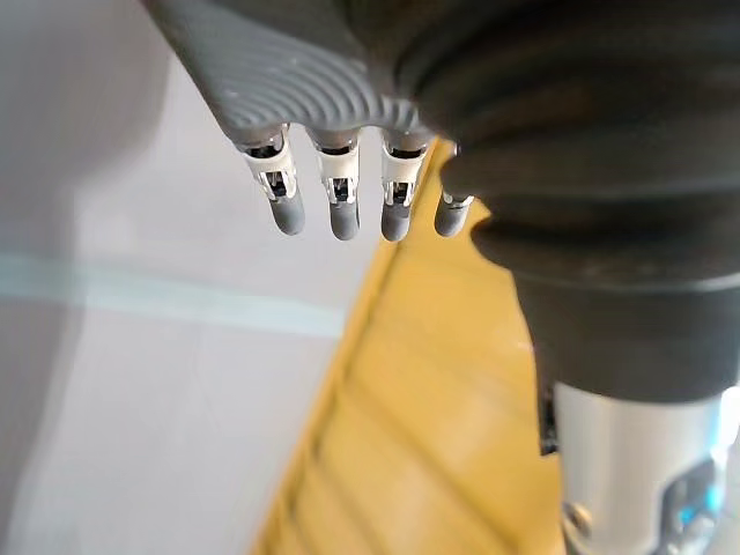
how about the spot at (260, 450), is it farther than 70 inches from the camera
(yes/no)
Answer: No
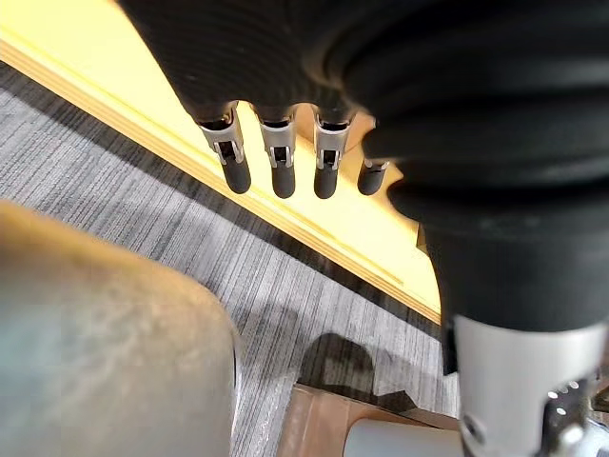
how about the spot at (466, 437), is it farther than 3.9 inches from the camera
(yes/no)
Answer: No
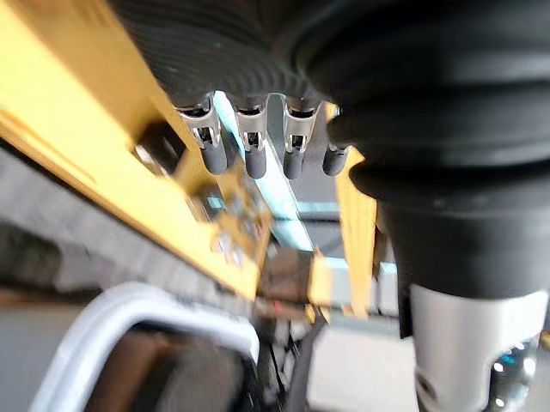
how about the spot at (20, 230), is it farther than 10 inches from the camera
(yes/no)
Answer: Yes
